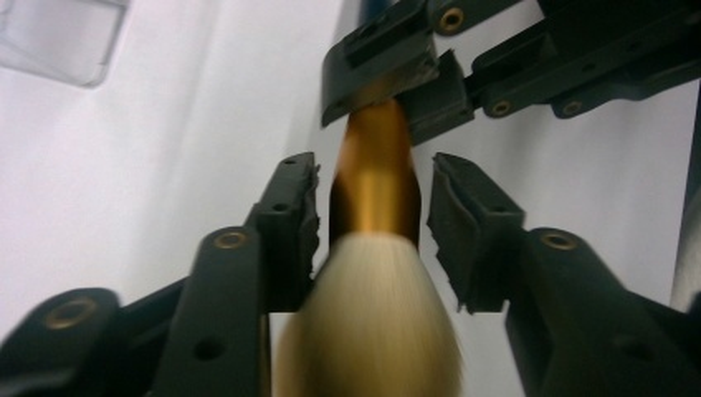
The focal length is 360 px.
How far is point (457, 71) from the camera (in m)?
0.112
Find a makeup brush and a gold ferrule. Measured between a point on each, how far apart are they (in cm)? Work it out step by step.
Makeup brush: pixel (369, 343), depth ≈ 6.9 cm
Gold ferrule: pixel (376, 196), depth ≈ 8.3 cm
Offset in the image plane ≈ 2.9 cm
Depth offset = 8.3 - 6.9 = 1.4 cm
Distance = √(offset in the image plane² + depth offset²) = √(2.9² + 1.4²) = 3.2 cm
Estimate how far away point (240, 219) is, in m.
0.170
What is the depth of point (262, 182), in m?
0.171
